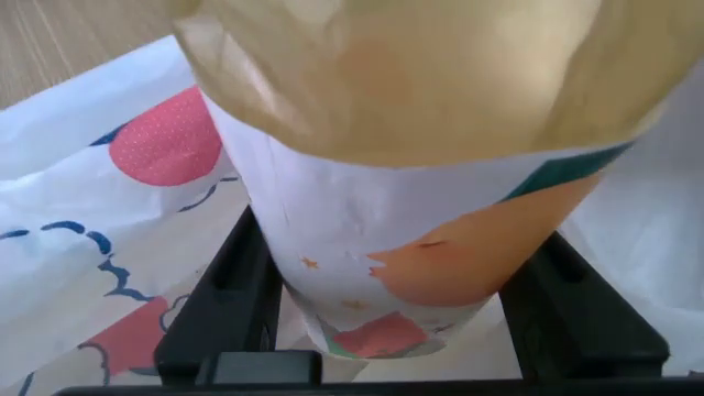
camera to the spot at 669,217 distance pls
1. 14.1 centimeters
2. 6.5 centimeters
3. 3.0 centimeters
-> 1
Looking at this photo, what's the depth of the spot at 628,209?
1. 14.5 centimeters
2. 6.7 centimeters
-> 1
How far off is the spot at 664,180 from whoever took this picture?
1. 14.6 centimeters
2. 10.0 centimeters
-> 1
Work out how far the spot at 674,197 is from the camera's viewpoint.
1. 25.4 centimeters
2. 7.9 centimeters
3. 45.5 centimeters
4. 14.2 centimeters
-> 4
